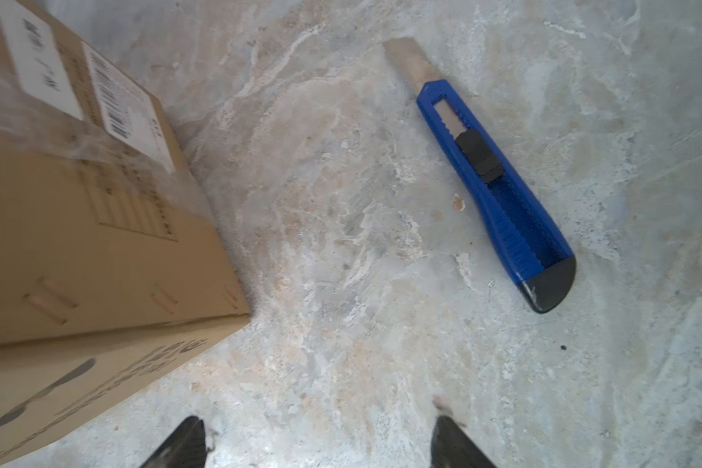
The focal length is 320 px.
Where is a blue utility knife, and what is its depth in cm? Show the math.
Position in the image: (530, 244)
Opposite edges: (399, 38), (563, 299)
Span in pixels = √((563 - 399)² + (299 - 38)²) = 308 px
Actual span ≈ 20.5 cm
Depth = focal length · actual span / span in pixels = 320 · 20.5 / 308 = 21.3 cm
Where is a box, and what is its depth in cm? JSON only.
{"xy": [55, 282], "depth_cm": 12.1}
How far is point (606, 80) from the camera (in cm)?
20.5
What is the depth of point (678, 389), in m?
0.176
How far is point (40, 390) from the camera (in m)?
0.130
